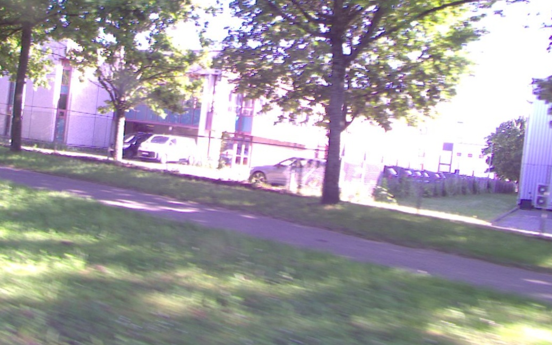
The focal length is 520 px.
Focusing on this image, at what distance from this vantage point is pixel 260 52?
58.9 feet

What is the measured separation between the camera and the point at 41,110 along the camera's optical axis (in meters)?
38.5

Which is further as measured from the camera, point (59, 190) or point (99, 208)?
point (59, 190)

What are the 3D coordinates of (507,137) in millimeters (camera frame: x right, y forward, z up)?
(29530, 68309, 4292)

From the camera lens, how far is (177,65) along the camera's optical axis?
71.0 ft

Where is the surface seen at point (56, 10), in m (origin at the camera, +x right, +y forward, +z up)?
(-7.08, 16.45, 5.01)

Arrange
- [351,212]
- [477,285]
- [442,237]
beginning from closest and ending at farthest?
[477,285] → [442,237] → [351,212]

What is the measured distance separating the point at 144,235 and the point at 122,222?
118 centimetres

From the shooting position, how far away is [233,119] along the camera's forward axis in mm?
38355

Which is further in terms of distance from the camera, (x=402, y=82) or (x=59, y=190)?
(x=402, y=82)

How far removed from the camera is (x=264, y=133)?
4011 cm

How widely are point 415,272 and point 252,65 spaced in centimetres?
1011

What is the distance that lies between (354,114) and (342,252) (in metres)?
10.2

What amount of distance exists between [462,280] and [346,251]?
202 cm

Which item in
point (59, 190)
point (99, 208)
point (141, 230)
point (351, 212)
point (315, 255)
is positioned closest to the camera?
point (315, 255)

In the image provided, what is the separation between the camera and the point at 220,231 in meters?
7.77

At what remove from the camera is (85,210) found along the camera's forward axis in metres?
8.34

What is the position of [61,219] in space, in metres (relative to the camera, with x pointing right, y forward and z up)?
(-3.05, 7.33, -0.64)

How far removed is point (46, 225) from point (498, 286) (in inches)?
240

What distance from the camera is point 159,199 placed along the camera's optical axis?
37.6 ft

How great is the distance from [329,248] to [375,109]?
11.5 metres

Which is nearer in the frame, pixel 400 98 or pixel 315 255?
pixel 315 255

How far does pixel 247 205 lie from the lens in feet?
38.4
